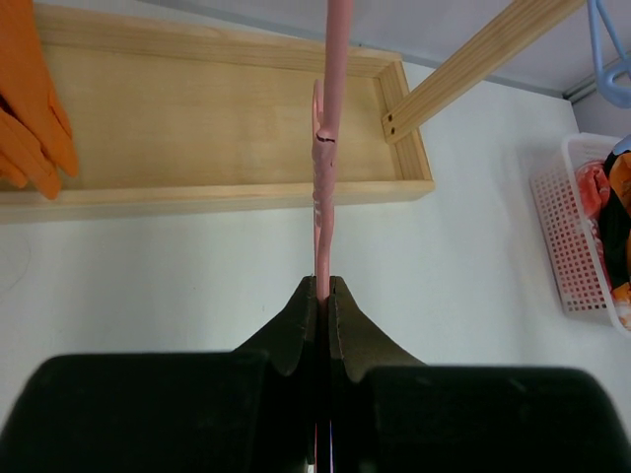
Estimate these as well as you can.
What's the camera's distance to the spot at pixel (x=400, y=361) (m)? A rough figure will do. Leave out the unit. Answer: 0.08
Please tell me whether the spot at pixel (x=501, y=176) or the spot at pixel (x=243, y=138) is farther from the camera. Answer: spot at pixel (x=501, y=176)
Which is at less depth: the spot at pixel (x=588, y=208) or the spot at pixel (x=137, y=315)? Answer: spot at pixel (x=137, y=315)
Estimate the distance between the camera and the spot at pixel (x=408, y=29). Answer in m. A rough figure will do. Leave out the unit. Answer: 0.67
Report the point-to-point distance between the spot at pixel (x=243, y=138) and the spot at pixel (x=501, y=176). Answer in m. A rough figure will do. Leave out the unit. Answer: 0.48
